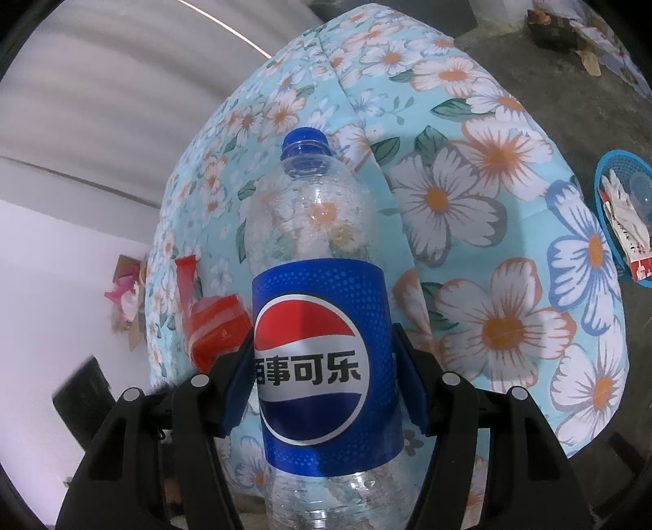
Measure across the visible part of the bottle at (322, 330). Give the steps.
Actual size ≈ 5.4 cm
Endpoints: (254, 336), (391, 325)
Size in pixels = √((391 − 254)² + (336 − 325)²) = 137 px
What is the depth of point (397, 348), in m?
0.096
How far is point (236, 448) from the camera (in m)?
0.165
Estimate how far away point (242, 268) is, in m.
0.209
